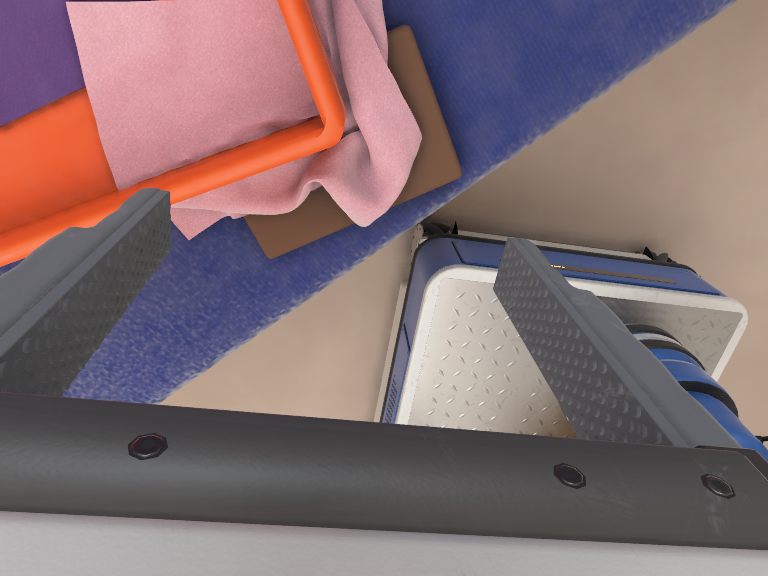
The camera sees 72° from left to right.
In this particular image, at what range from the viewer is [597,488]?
75 millimetres

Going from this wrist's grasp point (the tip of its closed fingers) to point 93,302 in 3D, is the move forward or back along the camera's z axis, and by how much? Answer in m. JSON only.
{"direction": "back", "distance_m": 0.074}

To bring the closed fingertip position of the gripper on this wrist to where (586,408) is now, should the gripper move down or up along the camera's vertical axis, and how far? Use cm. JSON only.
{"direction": "down", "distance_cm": 4.9}

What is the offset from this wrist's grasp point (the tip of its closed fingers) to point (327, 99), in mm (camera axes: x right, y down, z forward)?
(-21, -108, 143)

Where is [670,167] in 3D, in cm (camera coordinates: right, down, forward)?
(54.8, -23.0, 100.8)

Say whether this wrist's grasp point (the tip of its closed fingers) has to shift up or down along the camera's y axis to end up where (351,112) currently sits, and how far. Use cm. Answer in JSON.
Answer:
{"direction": "up", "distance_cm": 14.1}

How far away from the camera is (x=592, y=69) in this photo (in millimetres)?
516

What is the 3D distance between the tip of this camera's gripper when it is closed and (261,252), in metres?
0.39

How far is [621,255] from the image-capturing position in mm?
986

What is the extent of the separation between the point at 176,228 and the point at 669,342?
680 millimetres

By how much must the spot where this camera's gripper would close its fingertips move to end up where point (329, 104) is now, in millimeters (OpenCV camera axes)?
(-20, -105, 145)

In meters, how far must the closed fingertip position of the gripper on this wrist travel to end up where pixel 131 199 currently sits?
0.08

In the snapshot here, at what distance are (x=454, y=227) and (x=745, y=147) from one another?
58.0cm

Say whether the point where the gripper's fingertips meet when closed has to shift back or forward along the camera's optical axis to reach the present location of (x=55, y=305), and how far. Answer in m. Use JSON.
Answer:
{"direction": "back", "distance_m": 0.092}

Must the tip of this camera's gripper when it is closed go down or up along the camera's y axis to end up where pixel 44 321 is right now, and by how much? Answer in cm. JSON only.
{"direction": "down", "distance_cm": 2.5}

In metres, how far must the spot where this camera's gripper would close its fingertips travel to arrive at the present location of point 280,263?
0.39

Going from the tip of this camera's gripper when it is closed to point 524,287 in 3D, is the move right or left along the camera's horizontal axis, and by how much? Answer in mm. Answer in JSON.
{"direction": "right", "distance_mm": 66}

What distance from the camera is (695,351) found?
2.859ft

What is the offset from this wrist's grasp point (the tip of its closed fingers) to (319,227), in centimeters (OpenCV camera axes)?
(-5.0, -4.4, 33.1)

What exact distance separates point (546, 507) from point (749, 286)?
4.333 ft
